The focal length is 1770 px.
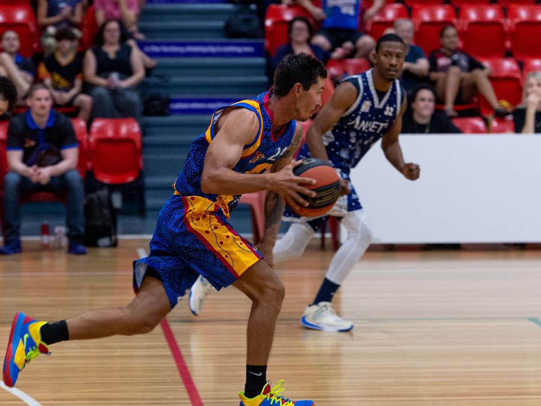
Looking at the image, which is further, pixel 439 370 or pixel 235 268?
pixel 439 370

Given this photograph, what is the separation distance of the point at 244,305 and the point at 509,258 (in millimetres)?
4593

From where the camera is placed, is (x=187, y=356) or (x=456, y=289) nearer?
(x=187, y=356)

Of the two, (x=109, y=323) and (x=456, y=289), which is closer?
(x=109, y=323)

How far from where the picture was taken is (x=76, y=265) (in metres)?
15.3

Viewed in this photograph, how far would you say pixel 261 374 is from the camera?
284 inches

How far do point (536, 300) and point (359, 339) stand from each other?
2.52 metres

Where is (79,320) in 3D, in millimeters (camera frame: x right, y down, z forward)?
(-804, 491, 7431)

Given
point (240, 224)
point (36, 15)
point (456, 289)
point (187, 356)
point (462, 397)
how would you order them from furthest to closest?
point (36, 15) > point (240, 224) > point (456, 289) > point (187, 356) > point (462, 397)

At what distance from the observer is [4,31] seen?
69.7ft

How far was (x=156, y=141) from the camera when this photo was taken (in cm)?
2039

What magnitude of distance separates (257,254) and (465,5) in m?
16.1

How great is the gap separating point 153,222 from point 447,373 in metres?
10.6

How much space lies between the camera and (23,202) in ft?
55.8

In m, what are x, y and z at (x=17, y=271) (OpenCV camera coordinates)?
(-2.11, 0.57, 14.73)

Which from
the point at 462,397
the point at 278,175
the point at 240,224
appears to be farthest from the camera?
the point at 240,224

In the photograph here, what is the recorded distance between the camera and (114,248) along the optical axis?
17.1m

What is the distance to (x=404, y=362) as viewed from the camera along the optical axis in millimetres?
9235

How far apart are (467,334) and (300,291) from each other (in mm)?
2921

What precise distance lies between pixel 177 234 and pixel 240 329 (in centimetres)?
361

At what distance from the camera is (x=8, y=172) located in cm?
1690

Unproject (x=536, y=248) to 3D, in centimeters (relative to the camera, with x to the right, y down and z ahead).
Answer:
(263, 45, 1743)

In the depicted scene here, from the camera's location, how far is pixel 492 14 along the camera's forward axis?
74.2 feet
